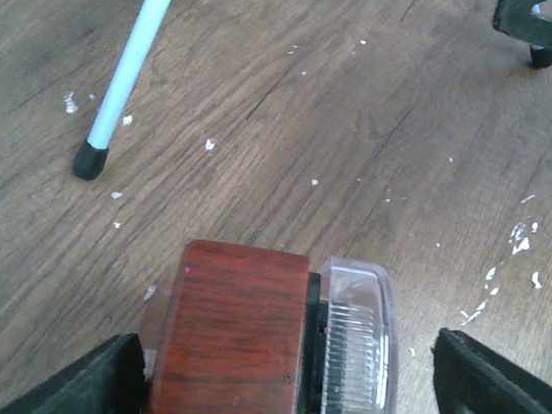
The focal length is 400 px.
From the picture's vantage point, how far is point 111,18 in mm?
350

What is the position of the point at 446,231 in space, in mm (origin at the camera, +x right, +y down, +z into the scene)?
(130, 19, 302)

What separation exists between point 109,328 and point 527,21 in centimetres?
27.3

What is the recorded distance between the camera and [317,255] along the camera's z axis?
0.28 meters

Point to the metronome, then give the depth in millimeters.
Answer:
(231, 351), 67 millimeters

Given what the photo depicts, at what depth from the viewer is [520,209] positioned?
316mm

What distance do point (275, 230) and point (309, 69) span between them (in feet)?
0.50

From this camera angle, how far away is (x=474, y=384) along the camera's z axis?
2.77 inches

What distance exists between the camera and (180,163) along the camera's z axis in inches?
11.90

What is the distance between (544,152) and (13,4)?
0.47 m

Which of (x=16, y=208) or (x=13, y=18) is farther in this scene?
(x=13, y=18)

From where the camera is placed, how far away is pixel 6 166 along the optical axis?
0.29 meters

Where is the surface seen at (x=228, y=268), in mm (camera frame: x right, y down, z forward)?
(-9, 11, 74)

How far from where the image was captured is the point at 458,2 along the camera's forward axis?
0.41 m

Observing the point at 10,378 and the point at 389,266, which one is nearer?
the point at 10,378

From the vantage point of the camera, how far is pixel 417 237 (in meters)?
0.30

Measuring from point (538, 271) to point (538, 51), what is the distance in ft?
0.69

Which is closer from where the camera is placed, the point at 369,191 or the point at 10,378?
the point at 10,378
